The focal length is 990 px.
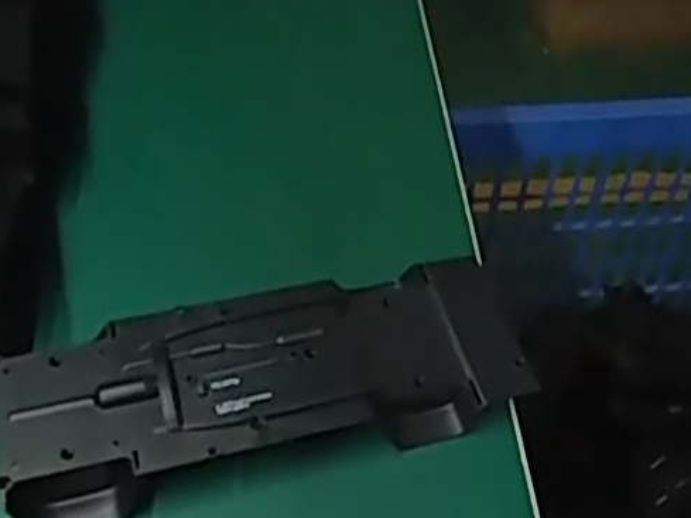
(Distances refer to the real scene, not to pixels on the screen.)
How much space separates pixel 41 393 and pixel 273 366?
8.2 cm

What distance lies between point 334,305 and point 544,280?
0.834m

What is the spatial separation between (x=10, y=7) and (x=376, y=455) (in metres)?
0.261

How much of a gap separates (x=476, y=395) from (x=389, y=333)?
0.043m

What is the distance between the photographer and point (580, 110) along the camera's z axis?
961 mm

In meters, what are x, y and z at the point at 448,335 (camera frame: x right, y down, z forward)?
(0.040, 0.029, 0.378)

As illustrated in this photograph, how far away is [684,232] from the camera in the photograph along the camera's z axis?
1.133 m

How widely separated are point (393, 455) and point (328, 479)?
2.6 centimetres

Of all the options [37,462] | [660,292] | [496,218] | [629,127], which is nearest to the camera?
[37,462]

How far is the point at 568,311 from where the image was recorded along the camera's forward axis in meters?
1.170

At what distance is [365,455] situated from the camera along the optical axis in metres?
0.358

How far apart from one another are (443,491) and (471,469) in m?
0.014

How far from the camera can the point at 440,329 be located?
0.381m

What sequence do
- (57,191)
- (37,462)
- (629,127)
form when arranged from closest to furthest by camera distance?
1. (37,462)
2. (57,191)
3. (629,127)

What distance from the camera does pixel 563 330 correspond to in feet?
3.704

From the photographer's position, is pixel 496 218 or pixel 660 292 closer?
pixel 496 218

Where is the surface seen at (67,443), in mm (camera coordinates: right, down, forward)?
(-95, 64, 348)

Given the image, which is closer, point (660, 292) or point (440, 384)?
point (440, 384)

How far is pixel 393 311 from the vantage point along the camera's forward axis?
0.394 m

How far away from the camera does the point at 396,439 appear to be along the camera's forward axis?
0.365m

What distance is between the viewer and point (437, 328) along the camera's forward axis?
0.382 meters

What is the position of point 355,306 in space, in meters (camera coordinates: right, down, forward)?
(0.004, 0.019, 0.393)

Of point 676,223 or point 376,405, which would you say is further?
point 676,223
